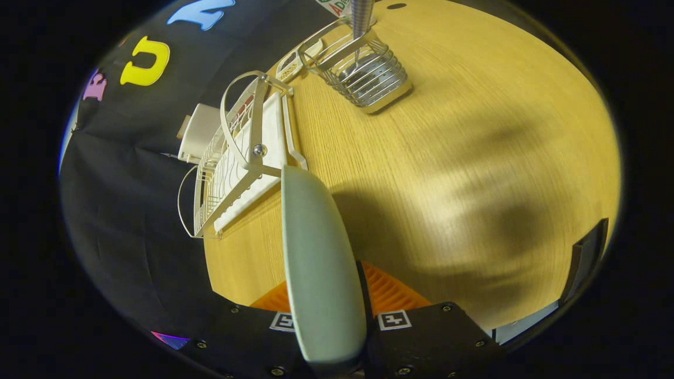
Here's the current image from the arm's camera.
Prompt: Range to pixel (270, 236)?
Response: 28.1 centimeters.

Prompt: Measure how far pixel (368, 99) and pixel (362, 189) are from each other.
Response: ~10.8 centimeters

Prompt: what is distance of pixel (495, 106) to the camera
Response: Maybe 10.8 centimeters.

Prompt: Which of pixel (362, 189) and pixel (438, 266) is at the greater distance from the camera?
Response: Pixel (362, 189) sits farther back.

